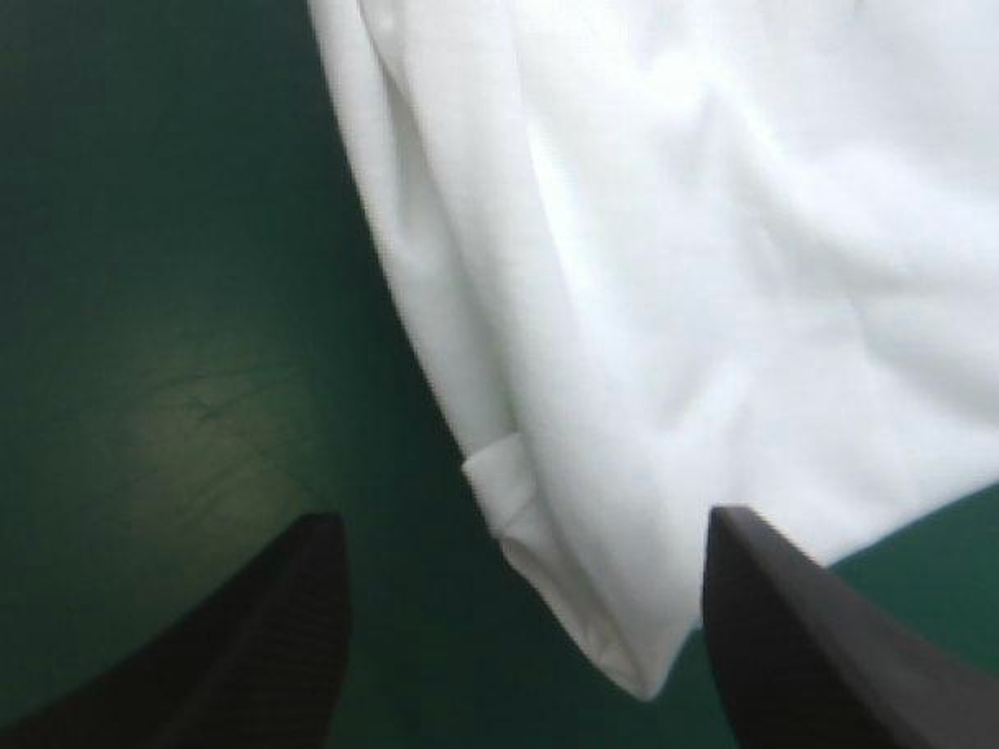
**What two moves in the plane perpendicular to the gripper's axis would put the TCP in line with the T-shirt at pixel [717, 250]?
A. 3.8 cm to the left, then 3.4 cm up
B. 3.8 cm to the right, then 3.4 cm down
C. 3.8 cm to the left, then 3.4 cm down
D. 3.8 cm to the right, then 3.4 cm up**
D. 3.8 cm to the right, then 3.4 cm up

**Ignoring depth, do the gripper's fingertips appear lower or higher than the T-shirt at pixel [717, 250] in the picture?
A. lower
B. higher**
A. lower

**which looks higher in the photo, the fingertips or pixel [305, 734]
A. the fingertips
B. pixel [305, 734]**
A. the fingertips

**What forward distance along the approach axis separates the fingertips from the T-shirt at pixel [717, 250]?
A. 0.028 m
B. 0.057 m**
B. 0.057 m

